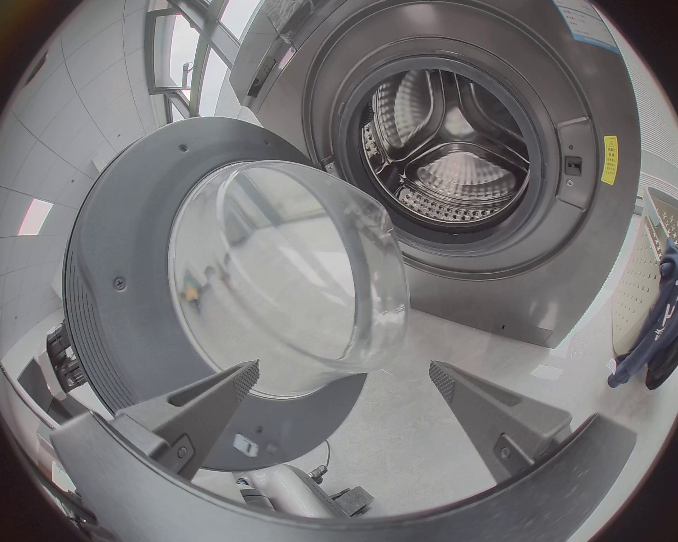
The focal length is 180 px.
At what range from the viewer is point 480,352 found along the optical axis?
402 mm

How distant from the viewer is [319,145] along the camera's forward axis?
0.303 metres

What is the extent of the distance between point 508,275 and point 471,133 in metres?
0.355

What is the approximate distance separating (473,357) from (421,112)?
2.193ft

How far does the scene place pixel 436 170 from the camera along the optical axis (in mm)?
468

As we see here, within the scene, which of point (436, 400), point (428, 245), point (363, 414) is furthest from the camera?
point (363, 414)

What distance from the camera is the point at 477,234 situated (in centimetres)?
27.2

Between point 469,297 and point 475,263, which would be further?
point 469,297

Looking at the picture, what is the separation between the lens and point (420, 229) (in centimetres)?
36.9

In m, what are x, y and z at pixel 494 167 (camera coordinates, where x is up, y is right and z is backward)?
(0.267, 0.399, -0.346)

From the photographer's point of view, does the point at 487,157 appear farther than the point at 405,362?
No

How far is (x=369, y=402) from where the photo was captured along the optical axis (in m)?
0.477

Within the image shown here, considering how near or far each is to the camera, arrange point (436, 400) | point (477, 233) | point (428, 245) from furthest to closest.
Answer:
point (436, 400) > point (428, 245) > point (477, 233)

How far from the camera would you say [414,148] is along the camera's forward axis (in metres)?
0.460

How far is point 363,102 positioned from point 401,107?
0.318m

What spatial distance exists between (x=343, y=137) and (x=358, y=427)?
2.293 ft

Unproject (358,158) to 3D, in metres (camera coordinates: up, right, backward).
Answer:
(0.211, 0.035, -0.311)

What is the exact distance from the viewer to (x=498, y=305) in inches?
12.52

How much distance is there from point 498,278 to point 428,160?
0.392m

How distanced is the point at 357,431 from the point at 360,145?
705 millimetres

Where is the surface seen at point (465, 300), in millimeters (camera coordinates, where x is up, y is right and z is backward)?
(-71, 302, -385)

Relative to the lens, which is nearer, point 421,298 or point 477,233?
point 477,233

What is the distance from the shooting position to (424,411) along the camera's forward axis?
0.383 metres
